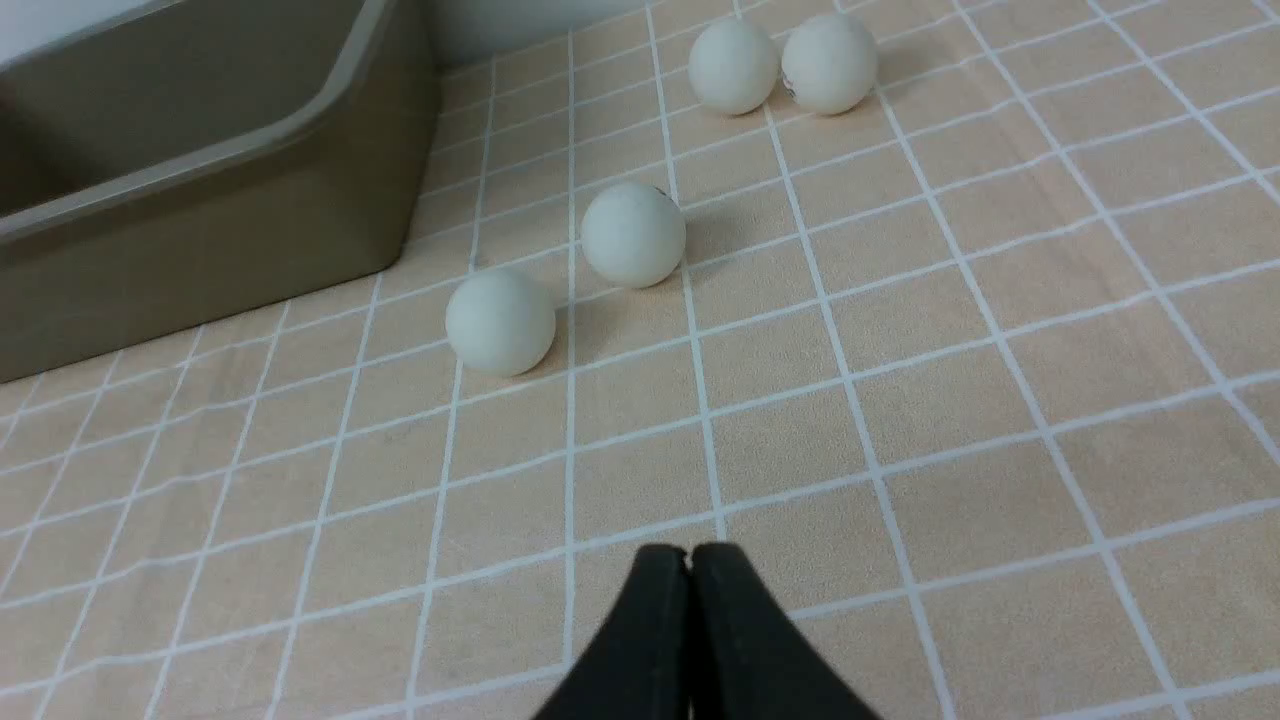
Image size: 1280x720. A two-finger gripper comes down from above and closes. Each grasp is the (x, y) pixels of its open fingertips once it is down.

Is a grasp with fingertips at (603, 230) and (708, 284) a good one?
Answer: Yes

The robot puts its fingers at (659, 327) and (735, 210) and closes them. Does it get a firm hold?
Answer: No

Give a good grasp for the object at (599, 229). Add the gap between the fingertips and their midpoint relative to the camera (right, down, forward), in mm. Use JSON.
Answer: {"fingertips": [[572, 294], [716, 230]], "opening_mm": 61, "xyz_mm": [-6, -44, 350]}

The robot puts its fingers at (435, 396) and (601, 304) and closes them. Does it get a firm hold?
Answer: Yes

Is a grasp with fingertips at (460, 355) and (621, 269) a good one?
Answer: No

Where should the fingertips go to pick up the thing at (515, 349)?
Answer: [[446, 389], [587, 304]]

